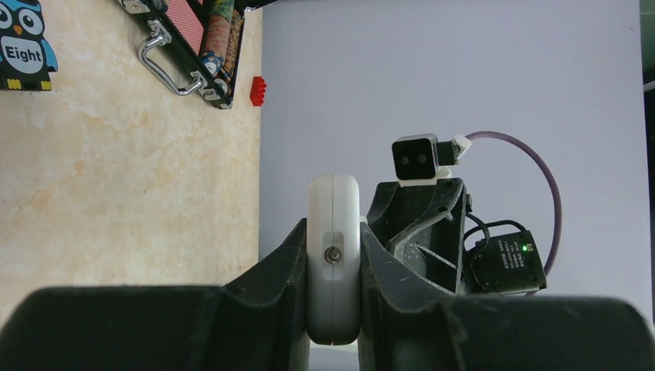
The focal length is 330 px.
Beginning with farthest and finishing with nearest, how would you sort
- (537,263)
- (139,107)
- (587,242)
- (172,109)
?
(587,242), (172,109), (139,107), (537,263)

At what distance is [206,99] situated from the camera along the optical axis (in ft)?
1.751

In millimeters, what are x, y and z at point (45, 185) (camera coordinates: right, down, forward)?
(-248, 0, 285)

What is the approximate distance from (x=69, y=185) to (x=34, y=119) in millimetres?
65

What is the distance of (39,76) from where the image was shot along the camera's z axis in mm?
261

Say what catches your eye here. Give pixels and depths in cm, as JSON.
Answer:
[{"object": "blue owl-faced toy", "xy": [22, 39], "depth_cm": 24.8}]

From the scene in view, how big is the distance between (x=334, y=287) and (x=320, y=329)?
0.013m

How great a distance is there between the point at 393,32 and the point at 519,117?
1.257 ft

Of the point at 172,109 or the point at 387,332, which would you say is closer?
the point at 387,332

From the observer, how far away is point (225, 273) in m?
0.638

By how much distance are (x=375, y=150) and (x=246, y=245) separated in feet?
1.282

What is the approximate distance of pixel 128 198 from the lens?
0.383 meters

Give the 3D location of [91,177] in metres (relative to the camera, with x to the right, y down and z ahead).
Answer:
(-0.242, -0.008, 0.331)

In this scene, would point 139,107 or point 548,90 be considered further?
point 548,90

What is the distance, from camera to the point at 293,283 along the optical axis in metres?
0.083

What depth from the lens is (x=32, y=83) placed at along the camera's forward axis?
25.6 cm

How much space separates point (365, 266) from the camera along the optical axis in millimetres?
101

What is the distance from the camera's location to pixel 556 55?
2.682 feet
